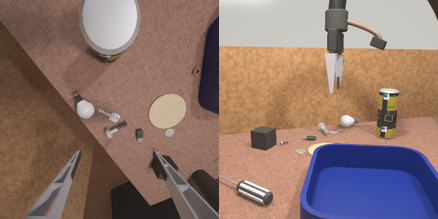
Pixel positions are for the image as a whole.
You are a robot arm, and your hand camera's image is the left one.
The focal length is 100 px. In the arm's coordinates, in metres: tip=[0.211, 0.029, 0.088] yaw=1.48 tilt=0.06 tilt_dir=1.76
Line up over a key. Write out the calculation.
Key: pixel (111, 115)
Where the gripper would land: (111, 117)
Offset right in the image ≈ -0.001 m
Offset up in the image ≈ 0.004 m
Image right, in the arm's axes = (cos(yaw), sin(yaw)) = (cos(1.48), sin(1.48)) = (0.091, 0.996)
Image up, in the arm's axes = (-sin(yaw), cos(yaw)) = (-0.996, 0.091)
Move = offset right × image right + offset up × image up = -0.001 × (0.091, 0.996) + 0.004 × (-0.996, 0.091) = (-0.004, -0.001) m
New position = tip + move = (0.211, 0.029) + (-0.004, -0.001) = (0.207, 0.028) m
Length of the move = √((-0.004)² + (-0.001)²) = 0.004 m
Lined up to begin with (within 0.02 m)? 0.004 < 0.02, so yes
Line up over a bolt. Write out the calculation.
Bolt: pixel (114, 129)
Where the gripper would land: (111, 117)
Offset right in the image ≈ 0.007 m
Offset up in the image ≈ -0.029 m
Image right, in the arm's axes = (cos(yaw), sin(yaw)) = (cos(1.48), sin(1.48)) = (0.091, 0.996)
Image up, in the arm's axes = (-sin(yaw), cos(yaw)) = (-0.996, 0.091)
Move = offset right × image right + offset up × image up = 0.007 × (0.091, 0.996) + (-0.029) × (-0.996, 0.091) = (0.030, 0.004) m
New position = tip + move = (0.211, 0.029) + (0.030, 0.004) = (0.241, 0.033) m
Length of the move = √(0.030² + 0.004²) = 0.030 m
Lined up to begin with (within 0.02 m)? 0.030 ≥ 0.02, so no
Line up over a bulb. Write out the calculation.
Bulb: pixel (83, 107)
Where the gripper would land: (111, 117)
Offset right in the image ≈ -0.060 m
Offset up in the image ≈ 0.039 m
Image right, in the arm's axes = (cos(yaw), sin(yaw)) = (cos(1.48), sin(1.48)) = (0.091, 0.996)
Image up, in the arm's axes = (-sin(yaw), cos(yaw)) = (-0.996, 0.091)
Move = offset right × image right + offset up × image up = -0.060 × (0.091, 0.996) + 0.039 × (-0.996, 0.091) = (-0.044, -0.056) m
New position = tip + move = (0.211, 0.029) + (-0.044, -0.056) = (0.167, -0.027) m
Length of the move = √((-0.044)² + (-0.056)²) = 0.071 m
Lined up to begin with (within 0.02 m)? 0.071 ≥ 0.02, so no
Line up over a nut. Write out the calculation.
Nut: pixel (197, 72)
Where the gripper would land: (111, 117)
Offset right in the image ≈ 0.188 m
Offset up in the image ≈ 0.103 m
Image right, in the arm's axes = (cos(yaw), sin(yaw)) = (cos(1.48), sin(1.48)) = (0.091, 0.996)
Image up, in the arm's axes = (-sin(yaw), cos(yaw)) = (-0.996, 0.091)
Move = offset right × image right + offset up × image up = 0.188 × (0.091, 0.996) + 0.103 × (-0.996, 0.091) = (-0.085, 0.197) m
New position = tip + move = (0.211, 0.029) + (-0.085, 0.197) = (0.126, 0.226) m
Length of the move = √((-0.085)² + 0.197²) = 0.215 m
Lined up to begin with (within 0.02 m)? 0.215 ≥ 0.02, so no
